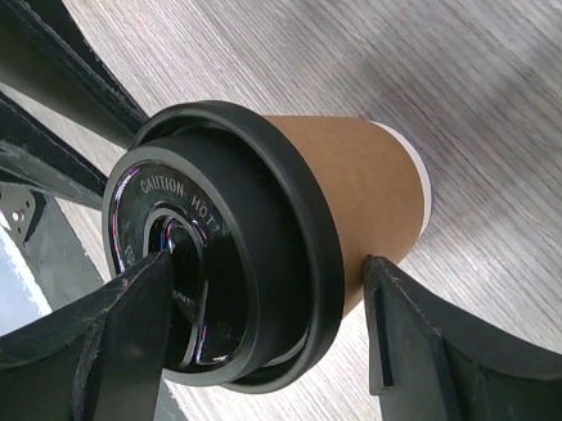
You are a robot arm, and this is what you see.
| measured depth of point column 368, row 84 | 8.0 inches |
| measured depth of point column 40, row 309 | 18.9 inches |
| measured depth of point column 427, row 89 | 7.4 inches |
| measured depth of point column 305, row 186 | 4.8 inches |
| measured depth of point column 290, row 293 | 5.0 inches |
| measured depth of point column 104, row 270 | 15.2 inches |
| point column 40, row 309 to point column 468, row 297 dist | 16.5 inches |
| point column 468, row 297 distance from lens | 7.8 inches |
